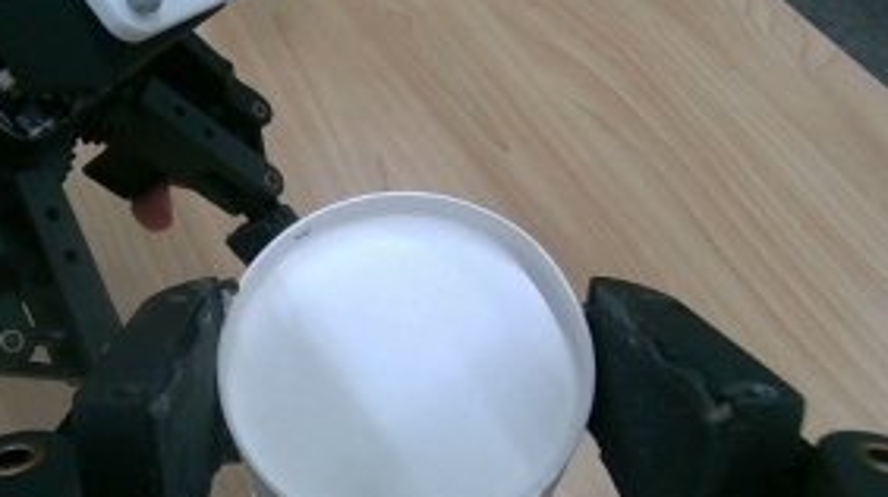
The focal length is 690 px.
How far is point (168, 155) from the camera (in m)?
0.187
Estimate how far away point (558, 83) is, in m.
0.351
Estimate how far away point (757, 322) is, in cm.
28.9
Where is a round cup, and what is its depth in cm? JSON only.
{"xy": [407, 357], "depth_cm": 9.1}
